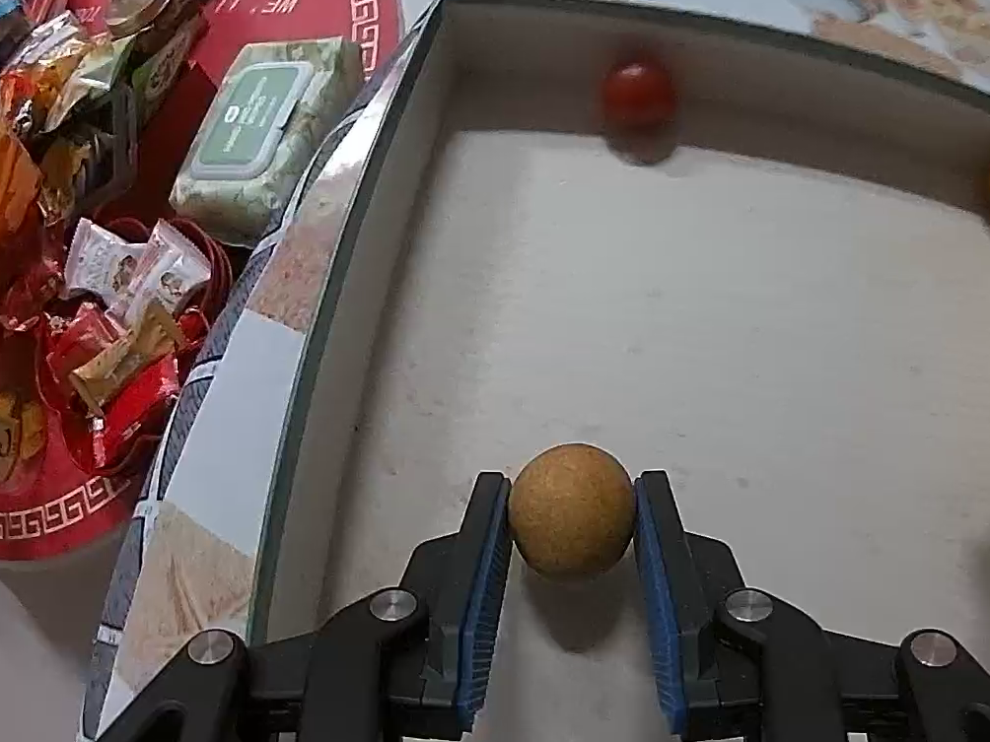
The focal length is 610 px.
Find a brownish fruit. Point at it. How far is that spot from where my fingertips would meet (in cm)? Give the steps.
Where the fingertips would meet: at (571, 491), depth ~ 13.1 cm
Brownish fruit: at (569, 506), depth ~ 10.5 cm
Ahead = object depth - fingertip depth = 10.5 - 13.1 = -2.6 cm
Right of the fingertips ~ 0.0 cm
Down from the fingertips ~ -0.4 cm
Distance = sqrt(ahead**2 + right**2 + down**2) = sqrt((-2.6)**2 + 0.0**2 + (-0.4)**2) = 2.6 cm
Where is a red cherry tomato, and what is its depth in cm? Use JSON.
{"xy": [635, 94], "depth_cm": 15.9}
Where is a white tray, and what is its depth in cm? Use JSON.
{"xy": [789, 315], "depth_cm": 15.4}
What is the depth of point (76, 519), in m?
0.32
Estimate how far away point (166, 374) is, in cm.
29.8
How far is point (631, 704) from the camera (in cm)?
12.2
